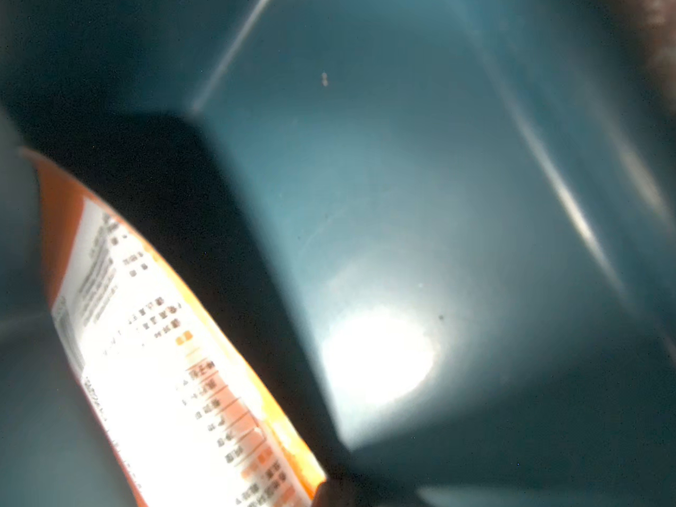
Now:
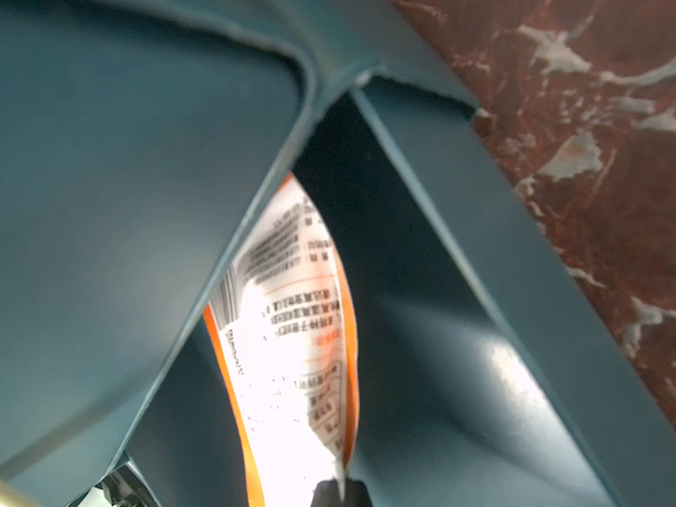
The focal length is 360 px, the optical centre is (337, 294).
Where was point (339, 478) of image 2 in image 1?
moved
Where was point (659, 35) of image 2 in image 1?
out of view
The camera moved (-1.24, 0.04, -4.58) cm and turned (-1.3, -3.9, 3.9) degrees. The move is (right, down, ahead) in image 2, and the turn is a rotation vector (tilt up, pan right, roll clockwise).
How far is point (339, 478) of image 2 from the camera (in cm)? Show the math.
In image 1: it moved, so can't triangulate
Depth ≈ 9.2 cm
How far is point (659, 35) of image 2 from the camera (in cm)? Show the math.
In image 1: out of view, so can't triangulate
Depth ≈ 8.0 cm
